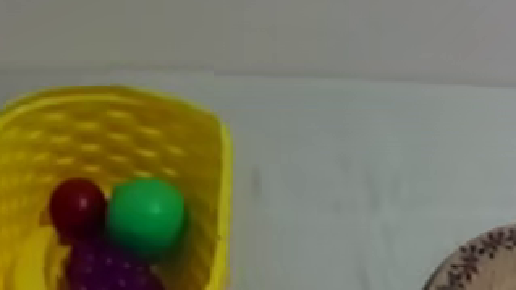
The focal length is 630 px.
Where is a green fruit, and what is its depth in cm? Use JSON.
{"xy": [146, 211], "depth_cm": 46.6}
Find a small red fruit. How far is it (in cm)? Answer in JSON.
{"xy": [78, 203], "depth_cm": 48.0}
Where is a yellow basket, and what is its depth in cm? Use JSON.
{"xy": [109, 135], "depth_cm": 51.3}
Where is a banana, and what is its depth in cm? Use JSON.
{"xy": [33, 272], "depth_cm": 44.7}
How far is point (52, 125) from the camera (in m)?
0.493
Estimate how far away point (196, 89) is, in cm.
69.4
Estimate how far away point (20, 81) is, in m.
0.667
